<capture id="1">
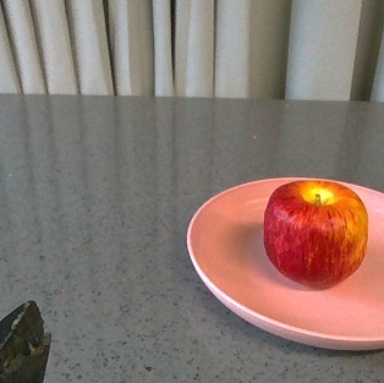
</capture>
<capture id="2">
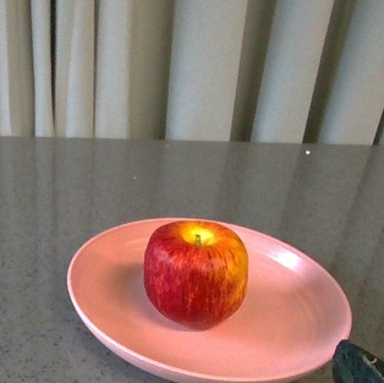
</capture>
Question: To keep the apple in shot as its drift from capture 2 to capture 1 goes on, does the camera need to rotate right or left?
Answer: Right.

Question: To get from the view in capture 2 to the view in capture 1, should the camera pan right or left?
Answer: Left.

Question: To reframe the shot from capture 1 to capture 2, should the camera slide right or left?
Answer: Right.

